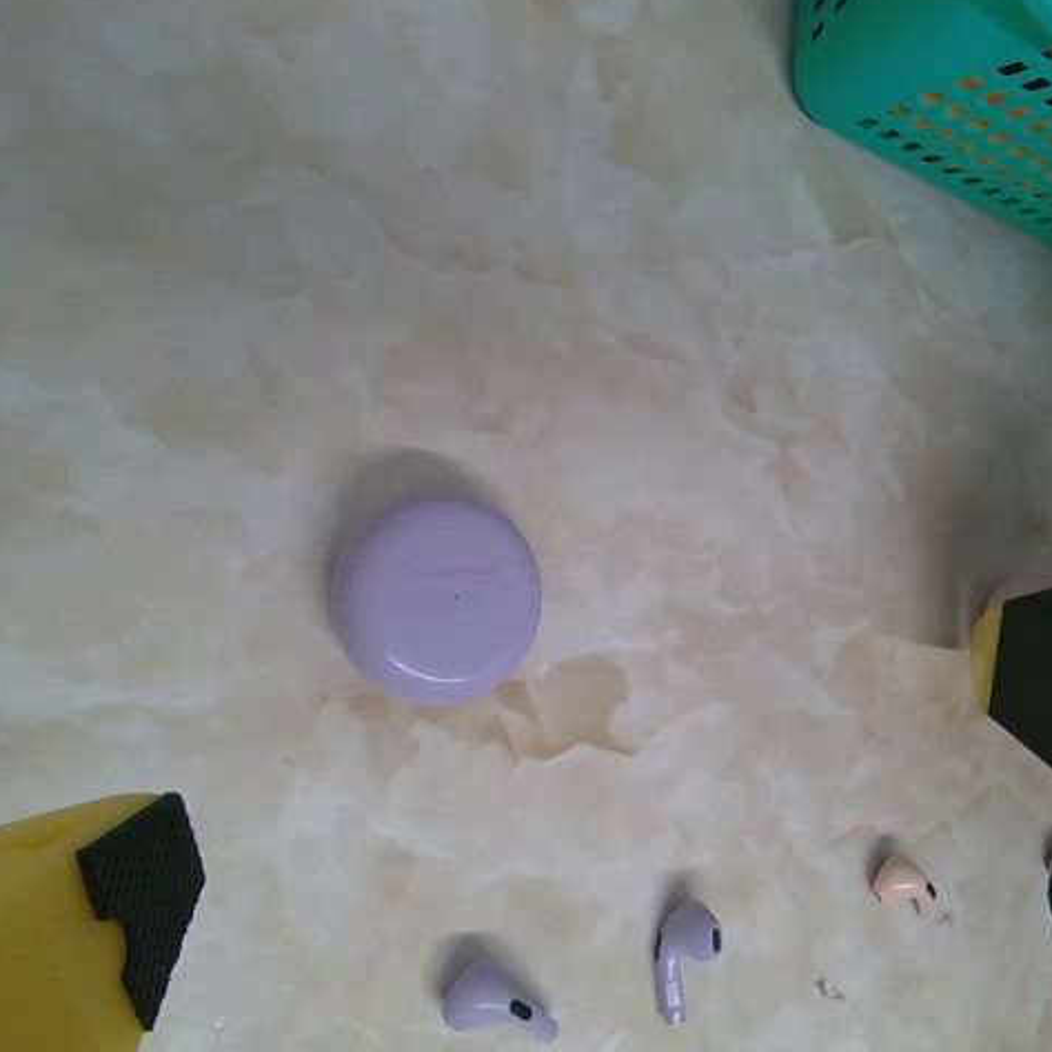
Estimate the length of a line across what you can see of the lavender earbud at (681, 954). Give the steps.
True size ~ 2.9 cm
Edges: (658, 999), (707, 907)
Apparent size = sqrt((707 - 658)**2 + (999 - 907)**2) = 104 px
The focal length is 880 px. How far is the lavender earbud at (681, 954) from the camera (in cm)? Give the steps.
Depth = focal length * true size / apparent size = 880 * 2.9 / 104 = 24.5 cm
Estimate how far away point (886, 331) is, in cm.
31.0
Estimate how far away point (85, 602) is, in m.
0.178
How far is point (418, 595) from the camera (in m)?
0.193
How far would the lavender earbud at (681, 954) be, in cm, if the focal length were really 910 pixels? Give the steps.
Depth = focal length * true size / apparent size = 910 * 2.9 / 104 = 25.4 cm
